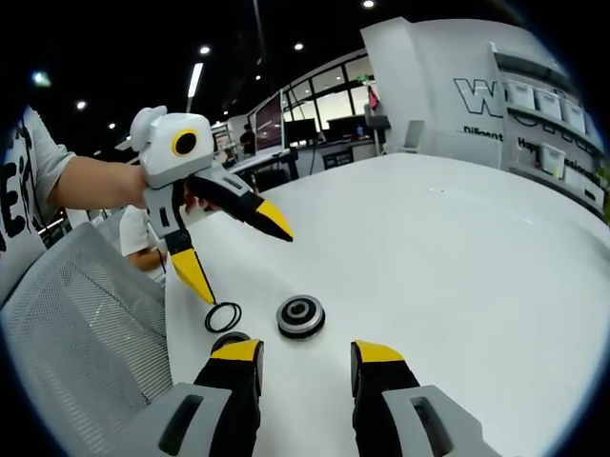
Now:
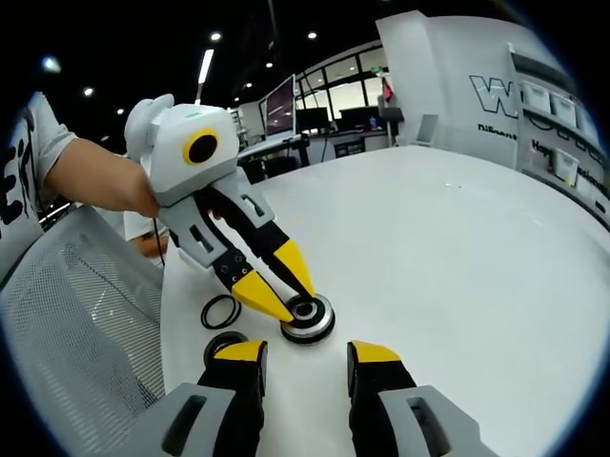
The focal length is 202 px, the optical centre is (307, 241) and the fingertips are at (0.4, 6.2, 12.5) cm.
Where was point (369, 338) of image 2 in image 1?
[371, 338]
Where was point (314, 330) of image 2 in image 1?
[307, 326]
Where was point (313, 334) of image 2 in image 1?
[306, 329]
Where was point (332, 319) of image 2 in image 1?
[322, 316]
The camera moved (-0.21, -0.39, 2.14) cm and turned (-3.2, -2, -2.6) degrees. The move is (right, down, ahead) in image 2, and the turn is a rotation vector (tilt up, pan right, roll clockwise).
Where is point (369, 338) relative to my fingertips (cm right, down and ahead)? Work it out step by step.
Same point in image 1: (371, 338)
Lens distortion: too large to triangulate
Estimated depth ≈ 13.8 cm
Right of the camera ≈ 4.8 cm
Down from the camera ≈ 7.5 cm
Offset = (right, down, depth) - fingertips = (4.8, 7.5, 13.8) - (0.4, 6.2, 12.5) = (4.4, 1.3, 1.3) cm
Between the fingers? maybe
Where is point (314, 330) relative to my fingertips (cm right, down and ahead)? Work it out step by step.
Same point in image 1: (307, 326)
Lens distortion: small
With the camera's turn undone = (307, 326) rotated by (3.2, 2, 2.6) degrees = (310, 313)
Shift in y = 313 - 330 = -17 px
Pixels from centre = 313 - 241 = 72 px
Depth = (focal length × move down - pixels from centre × move ahead) / shift = (202 × (-0.39) - 72 × 2.14) / (-17) = (-78.78 - 154.08) / (-17) = -232.86 / (-17) = 13.7 cm
Right of the camera ≈ 0.5 cm
Down from the camera ≈ 6.5 cm
Offset = (right, down, depth) - fingertips = (0.5, 6.5, 13.7) - (0.4, 6.2, 12.5) = (0.1, 0.3, 1.2) cm
Between the fingers? maybe
